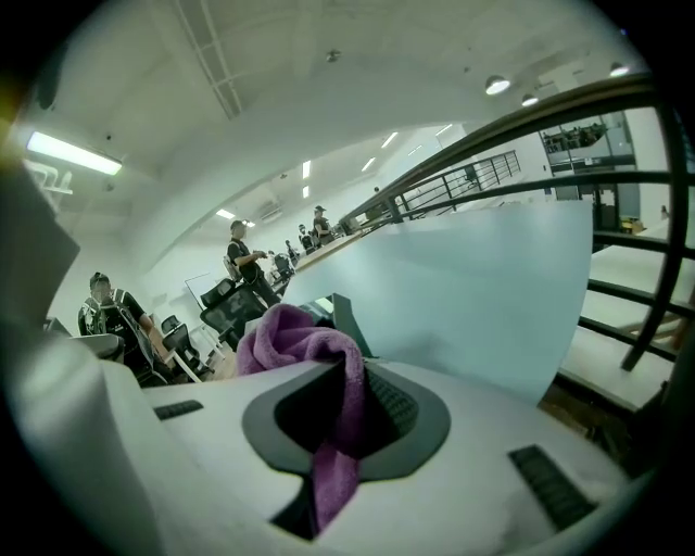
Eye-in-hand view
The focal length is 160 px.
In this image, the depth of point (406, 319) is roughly 0.22 metres.
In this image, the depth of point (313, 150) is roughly 2.19 metres.
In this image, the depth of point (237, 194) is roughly 2.05 metres.
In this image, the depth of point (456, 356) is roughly 0.13 metres.
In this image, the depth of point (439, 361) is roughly 0.14 metres.
